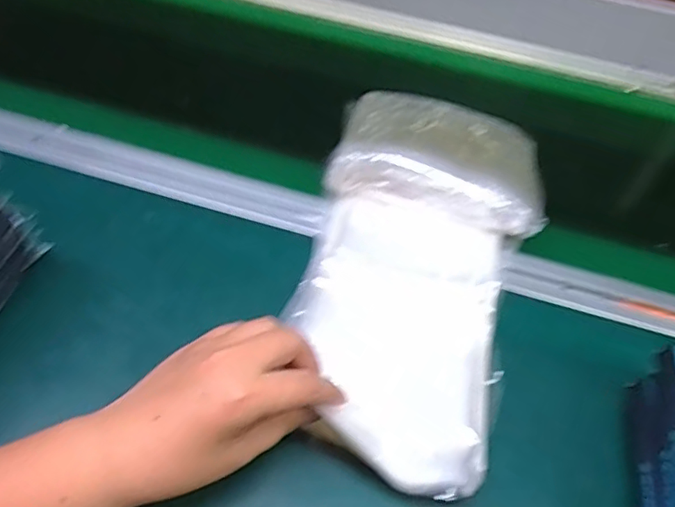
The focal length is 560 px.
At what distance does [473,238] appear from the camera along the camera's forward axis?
46.6 centimetres

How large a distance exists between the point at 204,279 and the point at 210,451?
183 millimetres

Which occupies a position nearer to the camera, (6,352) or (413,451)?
(413,451)

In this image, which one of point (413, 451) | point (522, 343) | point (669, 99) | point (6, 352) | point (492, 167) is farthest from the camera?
point (669, 99)

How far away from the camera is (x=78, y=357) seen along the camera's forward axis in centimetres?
38.6

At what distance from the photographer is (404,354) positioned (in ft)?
1.261

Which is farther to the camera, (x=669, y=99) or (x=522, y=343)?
(x=669, y=99)

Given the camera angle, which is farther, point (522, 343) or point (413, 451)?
point (522, 343)

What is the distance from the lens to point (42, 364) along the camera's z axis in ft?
1.235

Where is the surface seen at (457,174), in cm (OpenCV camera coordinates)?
(9.6, -6.4, 45.5)

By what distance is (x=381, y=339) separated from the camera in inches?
15.35

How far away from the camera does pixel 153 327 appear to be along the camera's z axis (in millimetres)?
406

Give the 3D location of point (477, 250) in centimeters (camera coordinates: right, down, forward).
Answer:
(11.2, -0.2, 45.9)

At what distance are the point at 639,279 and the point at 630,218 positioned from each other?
8.9 centimetres

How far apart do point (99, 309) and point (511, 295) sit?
12.42 inches

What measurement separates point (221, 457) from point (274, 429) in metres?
0.036

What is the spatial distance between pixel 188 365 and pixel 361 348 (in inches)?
5.12

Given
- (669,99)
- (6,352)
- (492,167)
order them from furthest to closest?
(669,99)
(492,167)
(6,352)

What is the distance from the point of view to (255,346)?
297mm

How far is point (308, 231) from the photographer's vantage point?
470 mm

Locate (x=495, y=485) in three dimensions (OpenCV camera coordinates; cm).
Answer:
(10.0, 14.7, 36.4)

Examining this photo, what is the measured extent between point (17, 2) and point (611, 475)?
96.7 centimetres

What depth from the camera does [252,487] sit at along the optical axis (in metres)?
0.336
